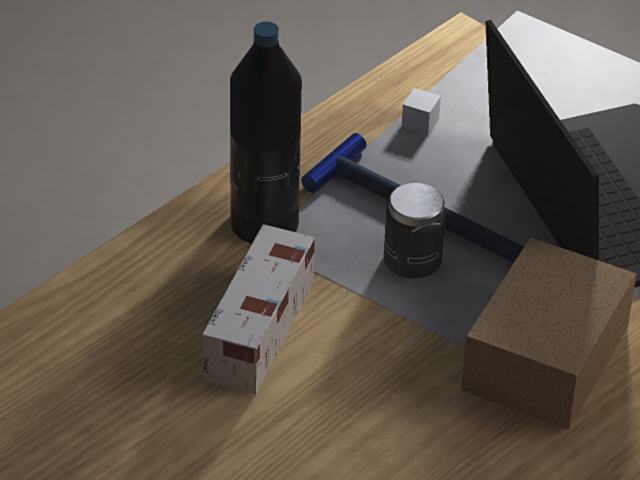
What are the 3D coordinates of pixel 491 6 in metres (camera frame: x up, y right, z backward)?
(0.467, 0.343, -4.503)

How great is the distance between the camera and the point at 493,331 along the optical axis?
2.631 meters

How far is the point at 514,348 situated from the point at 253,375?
0.309m

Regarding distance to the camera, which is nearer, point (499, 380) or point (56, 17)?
point (499, 380)

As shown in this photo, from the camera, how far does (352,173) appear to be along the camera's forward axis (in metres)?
2.944

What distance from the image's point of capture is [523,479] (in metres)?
2.586

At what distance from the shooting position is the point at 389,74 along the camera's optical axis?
3135mm

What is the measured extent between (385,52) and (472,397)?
1.792m

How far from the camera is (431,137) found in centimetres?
303.5

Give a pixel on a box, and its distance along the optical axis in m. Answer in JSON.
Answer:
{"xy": [258, 309], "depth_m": 2.671}

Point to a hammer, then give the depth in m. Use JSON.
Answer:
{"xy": [386, 187], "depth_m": 2.921}

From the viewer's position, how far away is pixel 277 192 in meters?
2.812

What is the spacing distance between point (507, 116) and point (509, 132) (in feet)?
0.080

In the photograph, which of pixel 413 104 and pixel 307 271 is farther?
pixel 413 104

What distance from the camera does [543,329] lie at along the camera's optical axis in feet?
8.648

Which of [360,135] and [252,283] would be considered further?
[360,135]

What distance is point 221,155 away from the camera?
4144mm

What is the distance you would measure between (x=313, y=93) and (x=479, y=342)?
67.80 inches

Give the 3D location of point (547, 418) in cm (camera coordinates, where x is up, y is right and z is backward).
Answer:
(-21.0, 26.8, -264.7)
